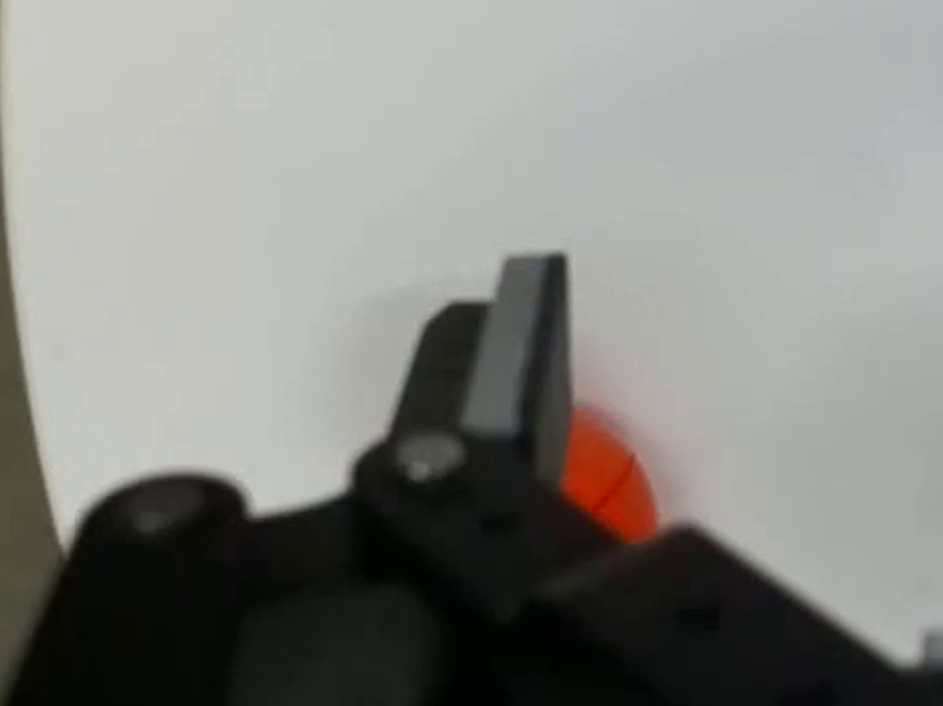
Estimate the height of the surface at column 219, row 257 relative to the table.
It's 0.0 centimetres up.
